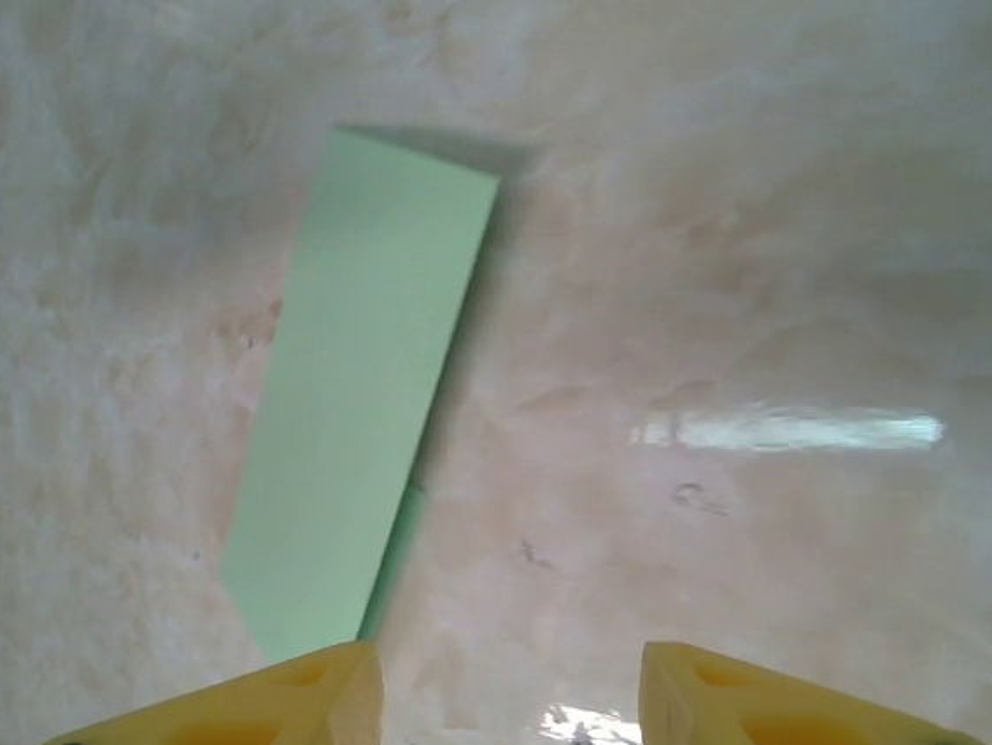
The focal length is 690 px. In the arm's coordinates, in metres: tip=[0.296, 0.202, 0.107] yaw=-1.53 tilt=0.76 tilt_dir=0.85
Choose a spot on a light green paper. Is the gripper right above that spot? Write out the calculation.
Light green paper: at (393, 223)
Spot straight below the gripper: (722, 569)
Error right in the image ≈ -0.107 m
Error up in the image ≈ 0.105 m
Image right, in the arm's axes = (cos(yaw), sin(yaw)) = (cos(-1.53), sin(-1.53)) = (0.041, -0.999)
Image up, in the arm's axes = (-sin(yaw), cos(yaw)) = (0.999, 0.041)
Move = error right · image right + error up · image up = -0.107 · (0.041, -0.999) + 0.105 · (0.999, 0.041) = (0.101, 0.111) m
Goal = tip + move = (0.296, 0.202) + (0.101, 0.111) = (0.397, 0.313) m
Length of the move = √(0.101² + 0.111²) = 0.150 m
Lined up (within 0.02 m)? 0.150 ≥ 0.02, so no
